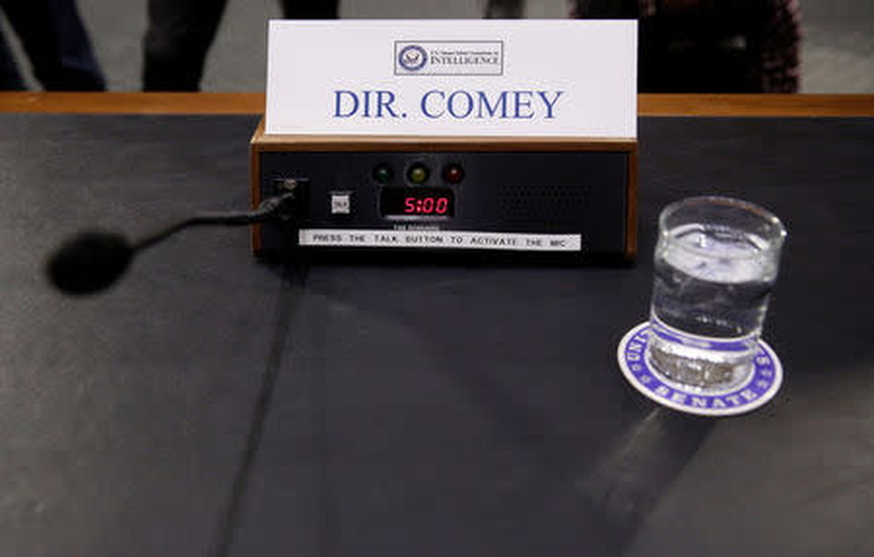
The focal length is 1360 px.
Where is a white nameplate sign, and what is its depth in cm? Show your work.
Position in the image: (453, 78)
Edges: (270, 78), (636, 78)
Apparent size = 636 − 270 = 366 px
True size ≈ 26.6 cm
Depth = focal length × true size ÷ apparent size = 1360 × 26.6 ÷ 366 = 98.8 cm
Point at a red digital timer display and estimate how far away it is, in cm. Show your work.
Position in the image: (418, 202)
Edges: (381, 202), (453, 202)
Apparent size = 453 − 381 = 72 px
True size ≈ 5.4 cm
Depth = focal length × true size ÷ apparent size = 1360 × 5.4 ÷ 72 = 102.0 cm
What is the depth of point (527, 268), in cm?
102.3
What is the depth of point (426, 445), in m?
0.838
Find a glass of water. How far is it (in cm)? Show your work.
Position in the image: (711, 290)
Edges: (692, 387), (729, 198)
Apparent size = √((729 − 692)² + (387 − 198)²) = 193 px
True size ≈ 12.3 cm
Depth = focal length × true size ÷ apparent size = 1360 × 12.3 ÷ 193 = 86.7 cm
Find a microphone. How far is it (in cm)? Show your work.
Position in the image: (117, 251)
Edges: (49, 274), (294, 198)
Apparent size = √((294 − 49)² + (274 − 198)²) = 257 px
True size ≈ 15.5 cm
Depth = focal length × true size ÷ apparent size = 1360 × 15.5 ÷ 257 = 82.0 cm
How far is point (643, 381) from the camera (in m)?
0.886
